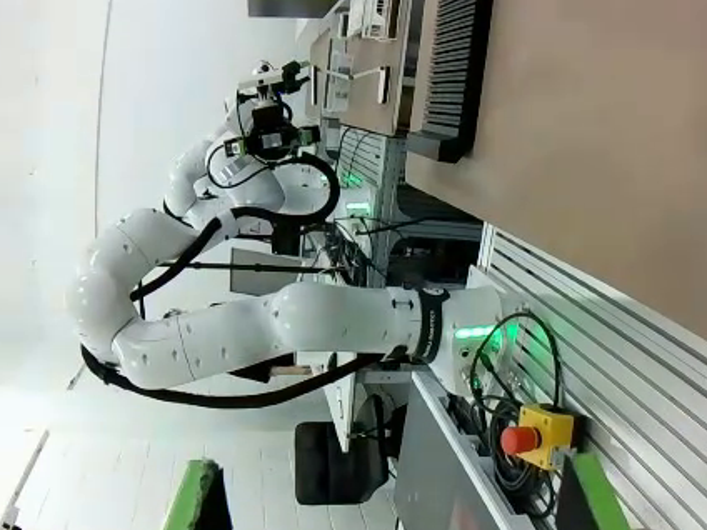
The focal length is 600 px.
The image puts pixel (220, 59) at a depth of 4.611 meters.
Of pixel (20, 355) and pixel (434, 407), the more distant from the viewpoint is pixel (20, 355).
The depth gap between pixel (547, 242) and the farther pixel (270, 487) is 2.943 meters.
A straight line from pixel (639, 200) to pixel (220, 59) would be 4.654 meters long.
